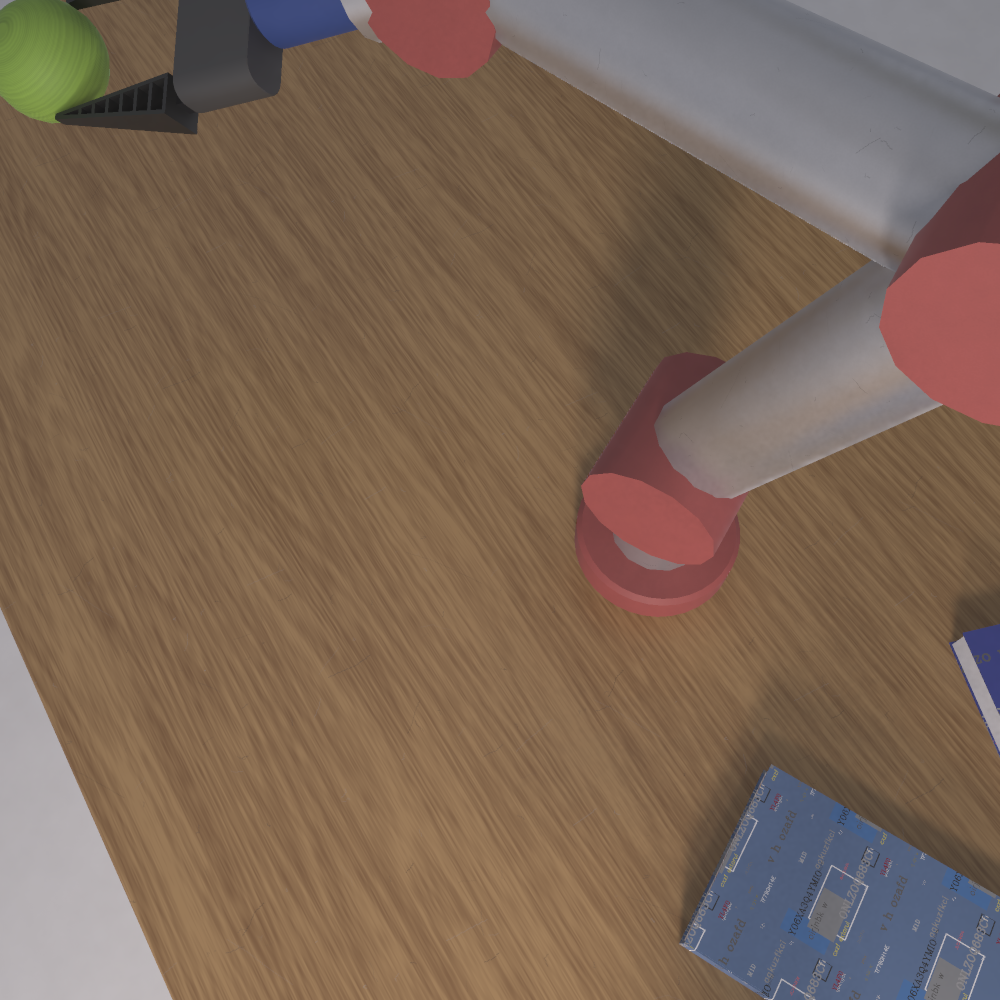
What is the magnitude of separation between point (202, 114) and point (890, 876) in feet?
3.077

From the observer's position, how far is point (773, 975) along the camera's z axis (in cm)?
64.3

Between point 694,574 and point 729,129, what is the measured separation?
39.5 centimetres

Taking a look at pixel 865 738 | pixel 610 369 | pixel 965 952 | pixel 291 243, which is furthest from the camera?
pixel 291 243

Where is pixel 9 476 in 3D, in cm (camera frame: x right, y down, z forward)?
(-41.8, -2.0, 83.1)

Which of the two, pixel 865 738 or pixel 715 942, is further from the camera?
pixel 865 738

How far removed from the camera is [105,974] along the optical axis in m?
1.319

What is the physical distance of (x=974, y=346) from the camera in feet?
1.222

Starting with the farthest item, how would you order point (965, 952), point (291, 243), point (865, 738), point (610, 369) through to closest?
point (291, 243) > point (610, 369) > point (865, 738) > point (965, 952)

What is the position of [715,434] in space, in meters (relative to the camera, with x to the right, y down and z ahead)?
(0.124, -0.038, 0.559)

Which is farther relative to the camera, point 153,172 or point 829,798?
point 153,172

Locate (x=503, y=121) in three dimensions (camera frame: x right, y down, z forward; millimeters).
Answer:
(4, -389, 1002)

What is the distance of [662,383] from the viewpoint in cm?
65.2

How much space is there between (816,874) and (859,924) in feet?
0.131

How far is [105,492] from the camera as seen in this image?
0.824m

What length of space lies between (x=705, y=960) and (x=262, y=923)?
1.008ft

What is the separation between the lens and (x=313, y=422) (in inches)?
33.53

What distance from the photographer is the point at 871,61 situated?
0.396m

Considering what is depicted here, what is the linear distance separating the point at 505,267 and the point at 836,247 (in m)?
0.317

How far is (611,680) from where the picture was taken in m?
0.752

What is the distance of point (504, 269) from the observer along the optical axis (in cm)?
92.1

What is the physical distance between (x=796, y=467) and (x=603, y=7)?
10.36 inches
